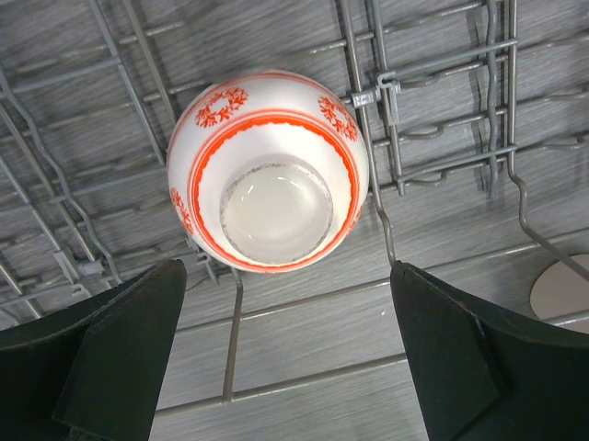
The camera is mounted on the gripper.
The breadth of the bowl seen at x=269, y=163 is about 9.9 cm.
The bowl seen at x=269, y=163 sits 14.6 cm from the camera.
